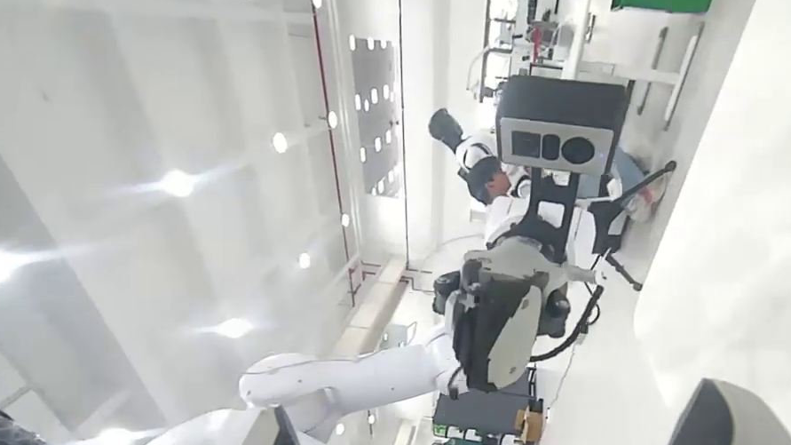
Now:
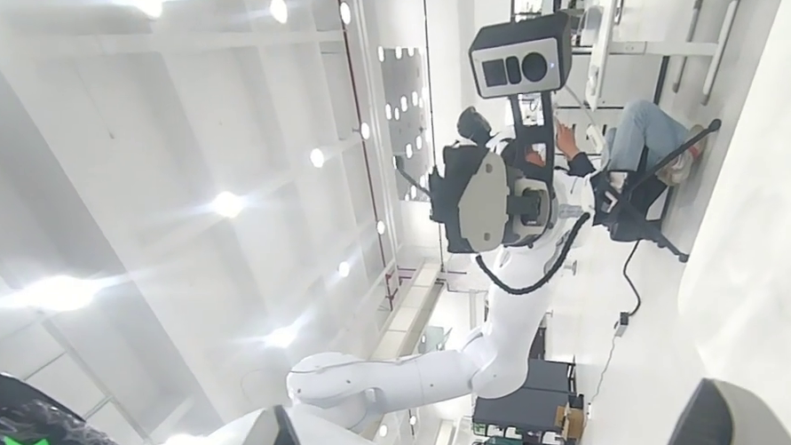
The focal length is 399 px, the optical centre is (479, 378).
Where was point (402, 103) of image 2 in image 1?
[373, 95]
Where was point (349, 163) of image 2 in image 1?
[314, 151]
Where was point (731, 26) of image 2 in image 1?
[691, 59]
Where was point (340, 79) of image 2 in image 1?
[307, 63]
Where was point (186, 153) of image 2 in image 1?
[133, 124]
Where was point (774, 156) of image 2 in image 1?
[729, 192]
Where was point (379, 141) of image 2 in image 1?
[347, 132]
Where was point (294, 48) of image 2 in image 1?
[258, 26]
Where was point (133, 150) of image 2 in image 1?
[71, 116]
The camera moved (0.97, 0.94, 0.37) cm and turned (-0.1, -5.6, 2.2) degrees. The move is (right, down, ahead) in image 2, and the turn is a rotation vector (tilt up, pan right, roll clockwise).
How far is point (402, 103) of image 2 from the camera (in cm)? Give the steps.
Same point in image 1: (373, 95)
Lens distortion: small
Without the rotation = (373, 95) rotated by (0.1, 5.6, -2.2) degrees = (403, 104)
Disparity in x = 403 - 402 = 1 px, too small to triangulate
Depth: about 615.2 cm
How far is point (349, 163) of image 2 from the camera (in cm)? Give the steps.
Same point in image 1: (314, 151)
Lens distortion: small
Without the rotation = (314, 151) rotated by (0.1, 5.6, -2.2) degrees = (350, 164)
Disparity in x = 350 - 349 = 1 px, too small to triangulate
Depth: about 599.9 cm
